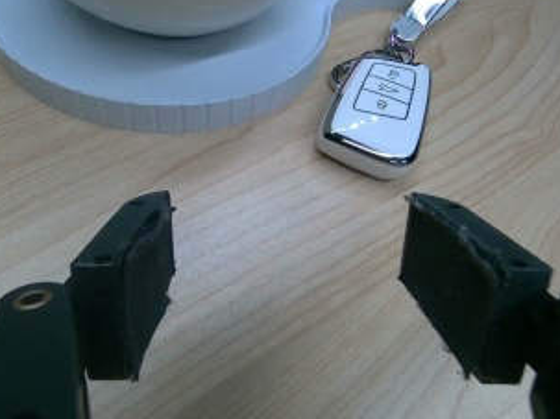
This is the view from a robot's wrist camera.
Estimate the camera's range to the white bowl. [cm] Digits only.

14.2

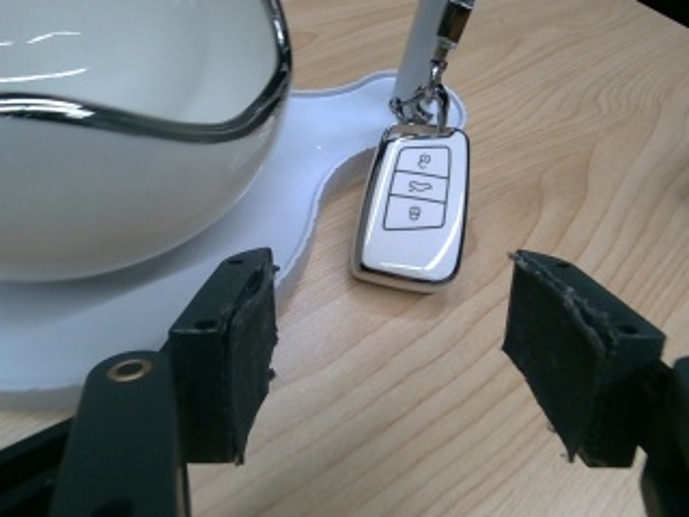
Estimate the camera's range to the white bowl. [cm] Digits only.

8.9

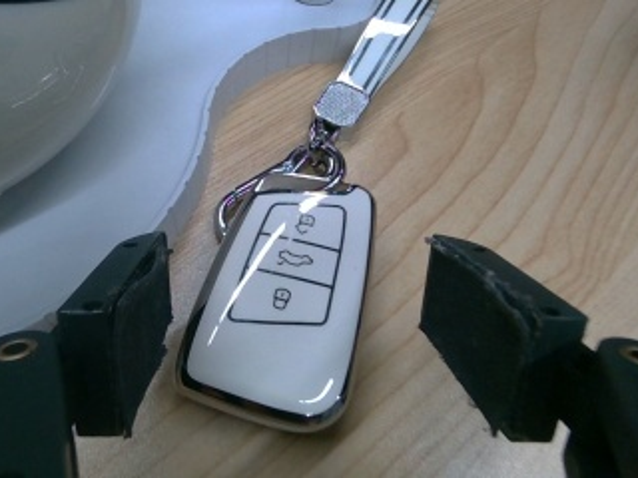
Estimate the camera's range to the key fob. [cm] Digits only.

9.9

